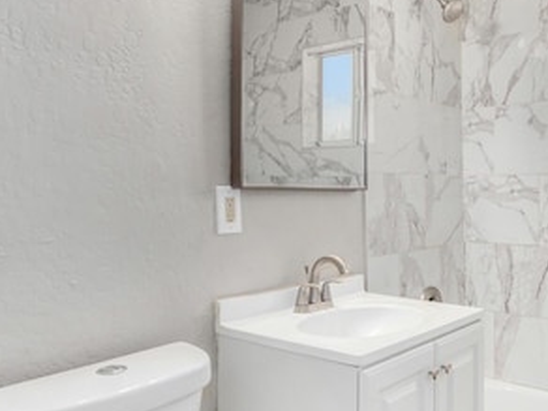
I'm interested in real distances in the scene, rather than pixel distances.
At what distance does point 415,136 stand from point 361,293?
770 mm

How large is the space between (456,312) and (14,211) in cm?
117

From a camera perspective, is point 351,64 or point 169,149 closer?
point 169,149

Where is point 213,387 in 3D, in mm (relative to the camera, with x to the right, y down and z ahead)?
(-152, 497, 1590)

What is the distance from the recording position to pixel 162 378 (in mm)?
1211

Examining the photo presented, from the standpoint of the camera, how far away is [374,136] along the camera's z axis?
210cm

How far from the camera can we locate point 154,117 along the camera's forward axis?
4.75ft

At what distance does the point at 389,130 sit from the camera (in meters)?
2.17

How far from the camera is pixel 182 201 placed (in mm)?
1509

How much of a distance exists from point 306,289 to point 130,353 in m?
0.53

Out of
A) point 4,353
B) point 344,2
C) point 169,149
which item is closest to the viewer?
point 4,353

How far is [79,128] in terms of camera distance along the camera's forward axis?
1.32 m

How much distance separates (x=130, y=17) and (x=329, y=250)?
98cm

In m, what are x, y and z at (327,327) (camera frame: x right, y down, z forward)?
(0.17, 0.36, 1.67)

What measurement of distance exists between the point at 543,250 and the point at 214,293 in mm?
1550

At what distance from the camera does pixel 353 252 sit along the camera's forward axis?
2023 mm

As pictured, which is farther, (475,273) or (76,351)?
(475,273)

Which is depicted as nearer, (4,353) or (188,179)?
(4,353)

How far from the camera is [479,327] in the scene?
1.58m

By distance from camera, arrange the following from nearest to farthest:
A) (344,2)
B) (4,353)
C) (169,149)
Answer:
1. (4,353)
2. (169,149)
3. (344,2)

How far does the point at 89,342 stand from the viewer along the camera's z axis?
1.35 metres

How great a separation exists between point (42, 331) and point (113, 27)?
700 millimetres

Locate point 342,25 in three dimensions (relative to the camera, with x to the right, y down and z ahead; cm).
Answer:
(25, -64, 191)
